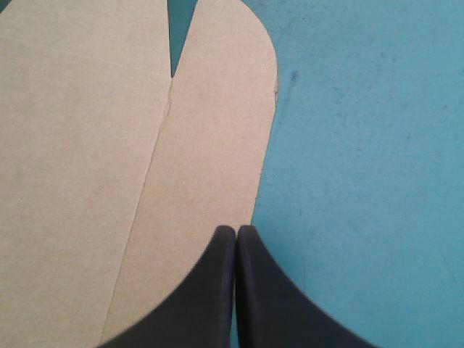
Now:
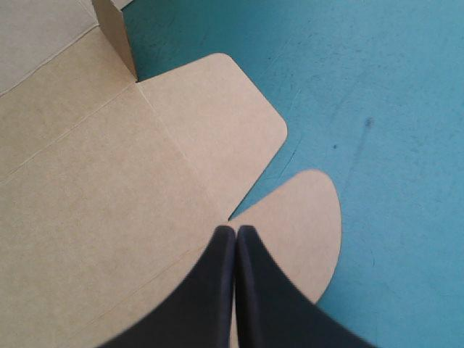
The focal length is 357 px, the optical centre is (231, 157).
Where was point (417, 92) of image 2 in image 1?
[340, 44]
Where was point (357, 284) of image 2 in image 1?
[286, 233]
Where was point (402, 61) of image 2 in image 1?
[325, 13]
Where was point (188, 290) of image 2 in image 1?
on the gripper
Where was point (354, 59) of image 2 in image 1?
[279, 11]
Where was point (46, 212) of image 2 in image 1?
out of view
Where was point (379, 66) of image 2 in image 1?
[304, 18]
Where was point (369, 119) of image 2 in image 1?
[294, 73]
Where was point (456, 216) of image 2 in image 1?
[374, 162]
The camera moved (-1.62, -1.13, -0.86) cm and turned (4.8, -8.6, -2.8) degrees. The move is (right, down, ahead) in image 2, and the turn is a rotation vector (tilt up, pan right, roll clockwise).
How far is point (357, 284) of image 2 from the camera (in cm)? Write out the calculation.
Match in image 1: (286, 233)
Lens distortion: small
Corrected for the turn = (286, 233) rotated by (-4.8, 8.6, 2.8) degrees = (340, 272)
Disparity in x = 340 - 357 = -17 px
Pixels from centre = 340 - 231 = 109 px
Depth = (focal length · move right - pixels from centre · move ahead) / disparity = (357 · (-1.62) - 109 · (-0.86)) / (-17) = (-578.34 - (-93.74)) / (-17) = -484.6 / (-17) = 28.5 cm
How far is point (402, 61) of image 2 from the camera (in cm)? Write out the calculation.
Match in image 1: (325, 13)
Lens distortion: small
Corrected for the turn = (325, 13) rotated by (-4.8, 8.6, 2.8) degrees = (388, 46)
Disparity in y = 46 - 61 = -15 px
Pixels from centre = 46 - 157 = -111 px
Depth = (focal length · move down - pixels from centre · move ahead) / disparity = (357 · (-1.13) - (-111) · (-0.86)) / (-15) = (-403.41 - 95.46) / (-15) = -498.87 / (-15) = 33.3 cm
